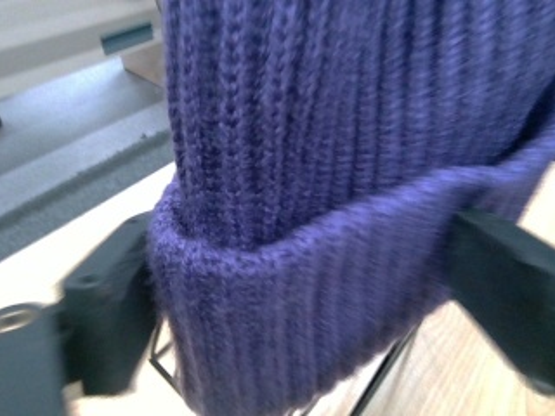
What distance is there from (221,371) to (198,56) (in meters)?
0.066

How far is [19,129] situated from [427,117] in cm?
186.7

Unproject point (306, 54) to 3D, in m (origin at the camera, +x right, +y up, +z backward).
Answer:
(0.005, 0.029, -0.072)

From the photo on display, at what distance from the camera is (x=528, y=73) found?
0.306ft

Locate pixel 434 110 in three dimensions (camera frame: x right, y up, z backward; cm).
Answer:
(3.7, 2.3, -8.9)

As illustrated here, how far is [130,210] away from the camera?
0.450 m

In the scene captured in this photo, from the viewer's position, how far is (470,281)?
0.083 meters

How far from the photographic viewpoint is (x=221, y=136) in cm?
7.7

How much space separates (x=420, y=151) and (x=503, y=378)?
326 mm

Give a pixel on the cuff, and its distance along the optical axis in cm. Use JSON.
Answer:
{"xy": [337, 286], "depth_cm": 7.9}

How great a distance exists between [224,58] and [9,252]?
4.323 feet

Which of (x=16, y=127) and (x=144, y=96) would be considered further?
(x=144, y=96)

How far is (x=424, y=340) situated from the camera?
0.346 meters

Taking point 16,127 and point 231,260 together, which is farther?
point 16,127

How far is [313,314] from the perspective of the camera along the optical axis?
0.079 metres

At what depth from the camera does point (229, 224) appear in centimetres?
8.5

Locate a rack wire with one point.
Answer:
[377,378]

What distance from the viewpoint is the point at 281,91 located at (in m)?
0.074

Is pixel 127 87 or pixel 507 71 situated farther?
pixel 127 87
